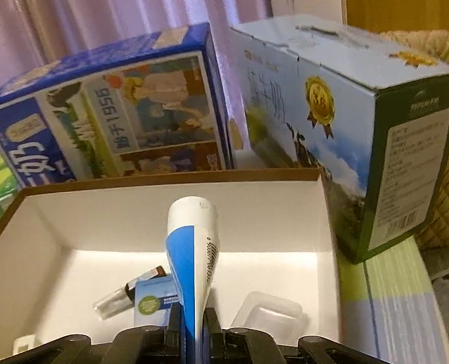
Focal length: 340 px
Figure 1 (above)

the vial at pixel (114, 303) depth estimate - 0.335 m.
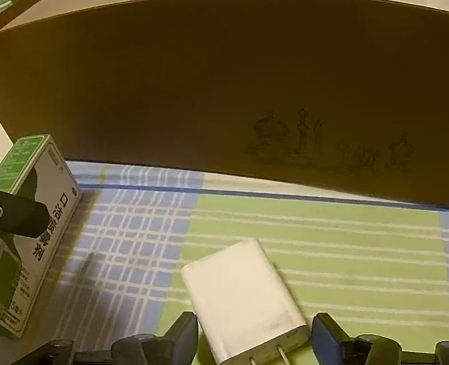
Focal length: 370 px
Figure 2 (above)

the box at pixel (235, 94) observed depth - 0.188 m.
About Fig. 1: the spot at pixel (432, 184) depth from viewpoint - 0.321 m.
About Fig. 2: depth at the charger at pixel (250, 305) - 0.145 m.
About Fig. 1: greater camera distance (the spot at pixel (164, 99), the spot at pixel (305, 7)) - The spot at pixel (305, 7).
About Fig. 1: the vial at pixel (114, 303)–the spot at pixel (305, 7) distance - 0.635 m.
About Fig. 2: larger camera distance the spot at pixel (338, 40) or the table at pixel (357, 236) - The table at pixel (357, 236).
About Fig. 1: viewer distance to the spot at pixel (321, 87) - 0.289 m.
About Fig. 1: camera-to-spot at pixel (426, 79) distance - 0.236 m.
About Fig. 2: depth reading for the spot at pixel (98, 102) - 0.221 m.
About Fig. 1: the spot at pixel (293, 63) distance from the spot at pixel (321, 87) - 0.045 m.
